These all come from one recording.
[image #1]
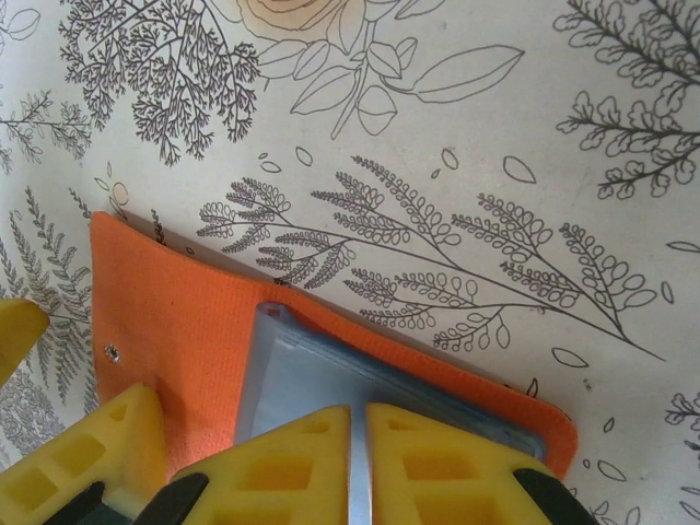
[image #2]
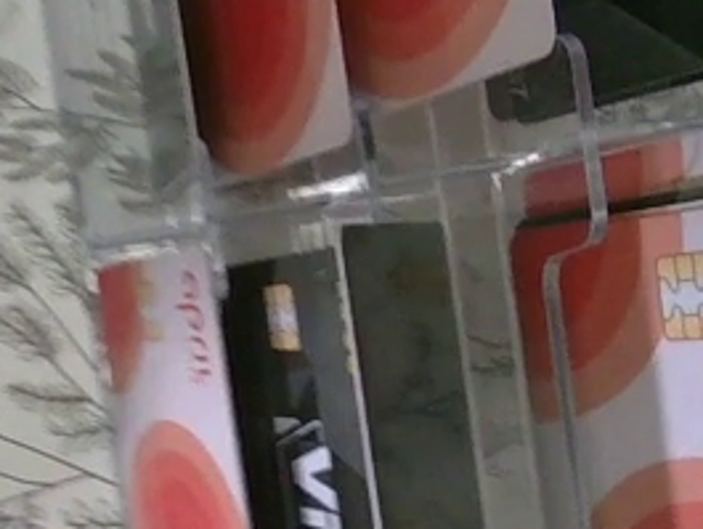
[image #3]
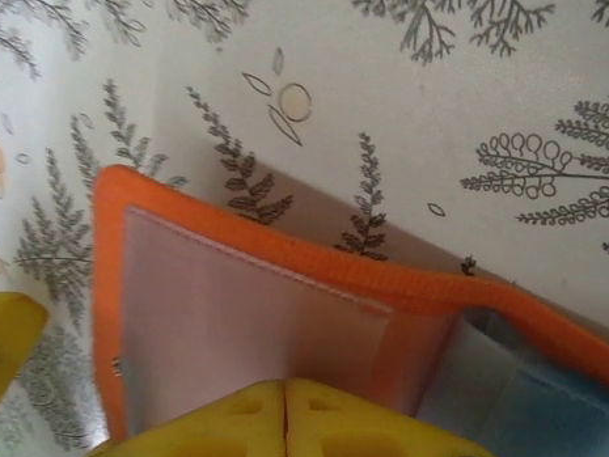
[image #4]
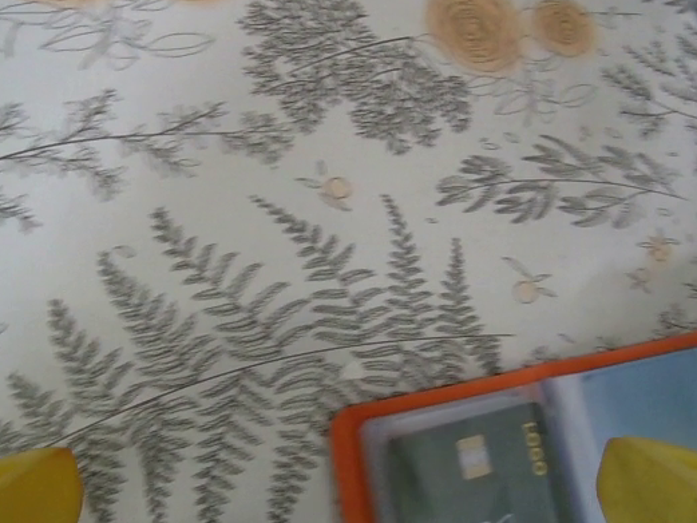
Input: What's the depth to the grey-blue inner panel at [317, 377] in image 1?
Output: 0.103 m.
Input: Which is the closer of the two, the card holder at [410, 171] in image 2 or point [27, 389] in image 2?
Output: The card holder at [410, 171] in image 2.
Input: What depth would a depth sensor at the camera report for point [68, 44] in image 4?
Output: 0.155 m.
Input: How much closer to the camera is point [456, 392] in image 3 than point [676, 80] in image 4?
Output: 0.139 m.
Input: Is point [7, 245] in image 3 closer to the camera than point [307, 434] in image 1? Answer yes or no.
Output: No.
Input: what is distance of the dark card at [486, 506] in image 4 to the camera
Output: 0.148 m.
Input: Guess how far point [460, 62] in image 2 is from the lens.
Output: 0.148 m.
